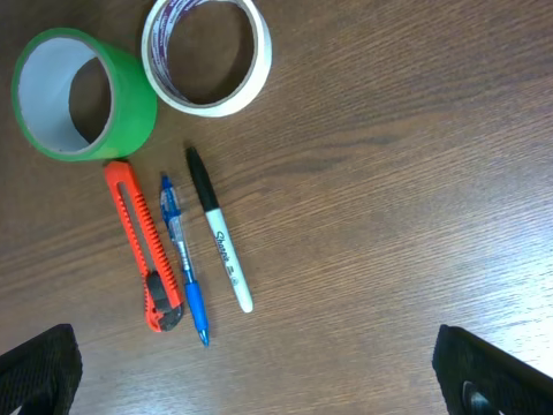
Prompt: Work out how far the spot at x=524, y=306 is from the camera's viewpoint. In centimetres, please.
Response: 26.4

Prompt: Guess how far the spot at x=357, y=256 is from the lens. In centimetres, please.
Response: 28.1

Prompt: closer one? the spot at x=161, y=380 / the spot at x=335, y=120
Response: spot at x=335, y=120

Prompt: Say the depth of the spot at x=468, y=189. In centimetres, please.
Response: 26.0

